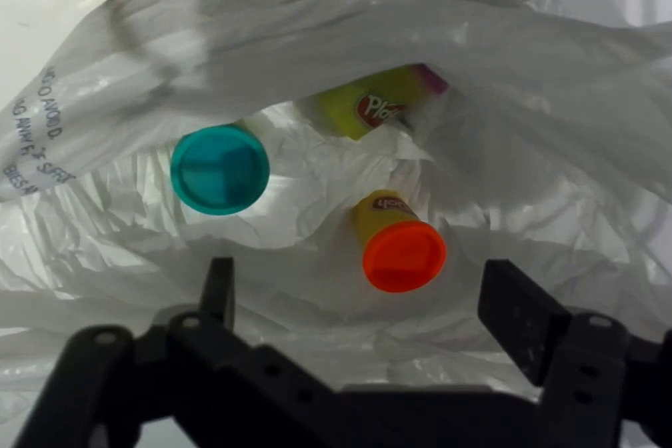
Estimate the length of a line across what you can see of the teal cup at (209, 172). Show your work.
Actual span: about 5.0 cm
Edge pixels: (171, 179), (269, 163)
Span in the image = sqrt((269 - 171)^2 + (179 - 163)^2) = 99 px
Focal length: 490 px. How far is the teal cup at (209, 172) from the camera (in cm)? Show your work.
Distance = focal length * actual span / span in the image = 490 * 5.0 / 99 = 24.7 cm
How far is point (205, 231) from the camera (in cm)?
33.0
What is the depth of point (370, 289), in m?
0.37
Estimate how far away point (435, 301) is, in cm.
37.8
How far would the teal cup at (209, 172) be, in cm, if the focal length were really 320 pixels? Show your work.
Distance = focal length * actual span / span in the image = 320 * 5.0 / 99 = 16.2 cm
